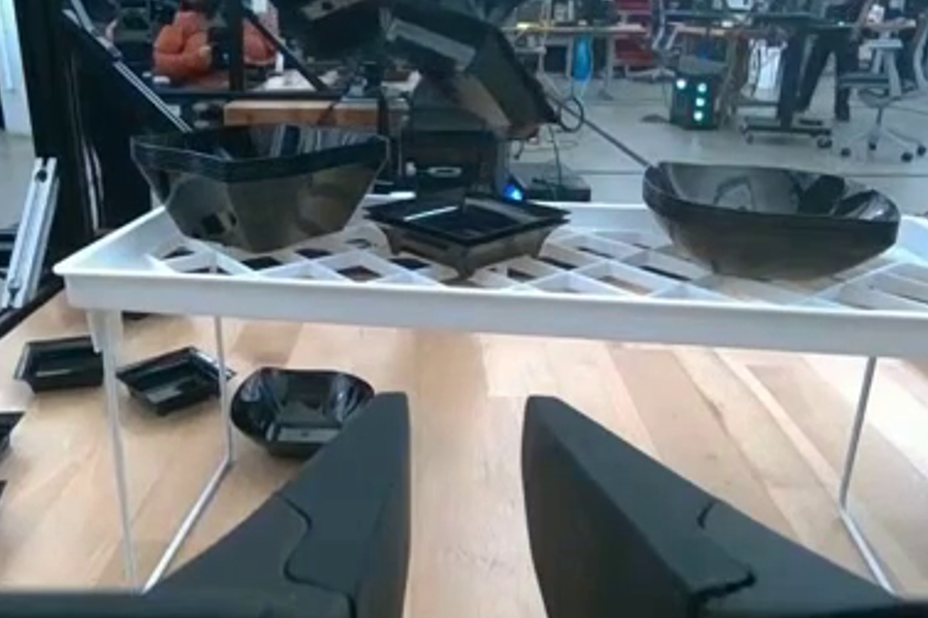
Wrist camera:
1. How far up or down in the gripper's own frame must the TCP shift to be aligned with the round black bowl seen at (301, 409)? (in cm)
Move 15.5 cm down.
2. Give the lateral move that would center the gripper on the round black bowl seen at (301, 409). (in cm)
About 6.6 cm to the left, I think.
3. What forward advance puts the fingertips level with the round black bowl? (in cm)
Still 31.3 cm.
